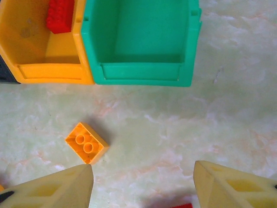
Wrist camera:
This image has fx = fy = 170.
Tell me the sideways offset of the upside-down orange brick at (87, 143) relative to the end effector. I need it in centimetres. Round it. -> Roughly 7cm to the left.
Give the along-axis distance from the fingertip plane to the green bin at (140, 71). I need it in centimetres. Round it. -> 13cm or so.
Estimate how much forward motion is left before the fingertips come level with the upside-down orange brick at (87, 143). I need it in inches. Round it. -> 4in along the approach axis.
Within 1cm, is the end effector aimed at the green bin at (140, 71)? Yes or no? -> no
